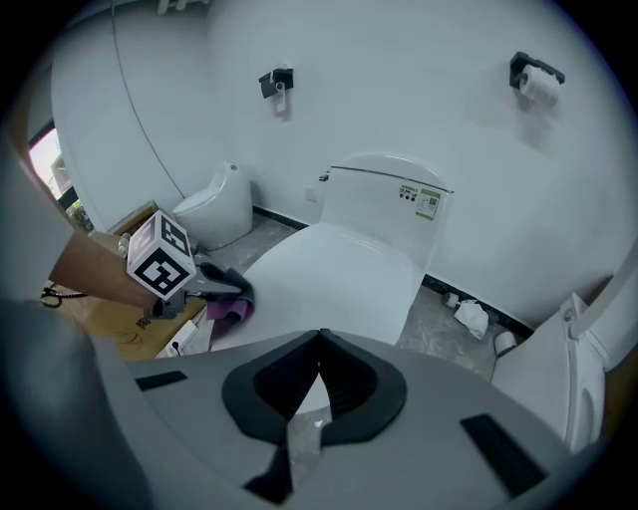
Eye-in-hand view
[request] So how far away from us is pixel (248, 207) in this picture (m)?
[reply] 1.18m.
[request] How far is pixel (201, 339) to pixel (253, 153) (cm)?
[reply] Around 135cm.
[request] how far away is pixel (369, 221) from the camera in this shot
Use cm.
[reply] It's about 44cm away.
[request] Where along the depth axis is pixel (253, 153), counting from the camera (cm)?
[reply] Pixel (253, 153) sits about 104cm away.
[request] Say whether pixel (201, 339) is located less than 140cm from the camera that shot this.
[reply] yes
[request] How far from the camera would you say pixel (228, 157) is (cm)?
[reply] Its depth is about 130cm.
